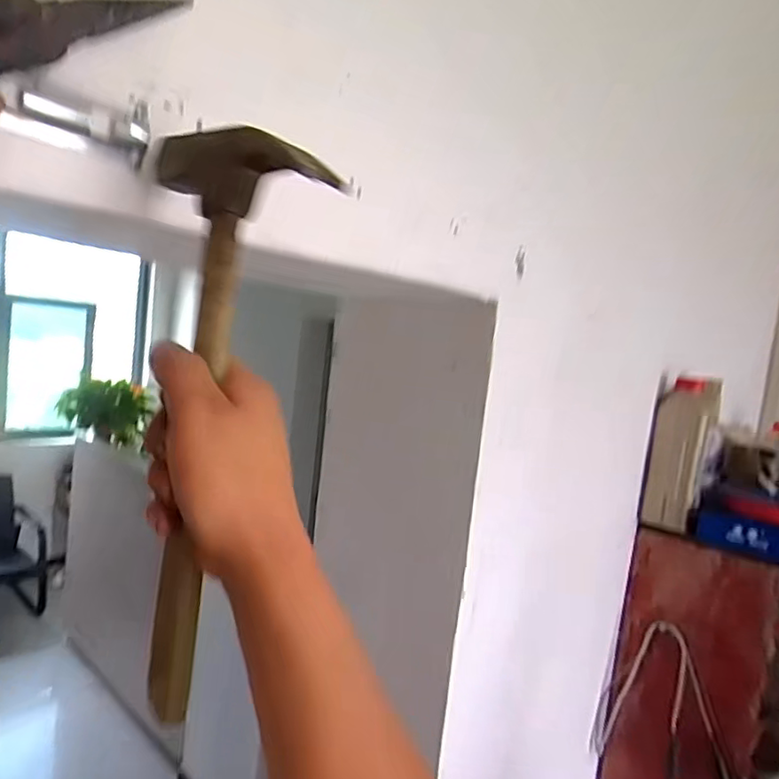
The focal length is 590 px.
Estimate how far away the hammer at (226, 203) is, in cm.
30.4
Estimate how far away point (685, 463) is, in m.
1.160
